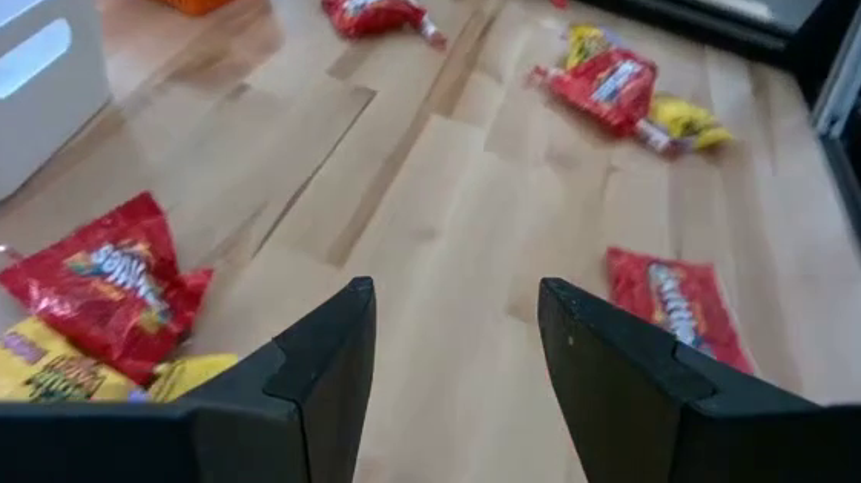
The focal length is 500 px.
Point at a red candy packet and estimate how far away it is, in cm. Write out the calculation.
Location: (100, 284)
Edge pixels: (64, 336), (166, 226)
Size in the image = √((166 − 64)² + (336 − 226)²) = 150 px
True size ≈ 6.4 cm
Distance from the camera = focal length × true size / size in the image = 500 × 6.4 / 150 = 21.3 cm
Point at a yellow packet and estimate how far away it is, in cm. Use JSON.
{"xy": [186, 373], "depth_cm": 20.0}
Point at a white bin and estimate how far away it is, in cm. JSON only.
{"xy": [13, 66], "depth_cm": 23.8}
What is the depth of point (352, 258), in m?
0.267
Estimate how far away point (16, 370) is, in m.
0.184
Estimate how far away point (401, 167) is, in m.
0.321
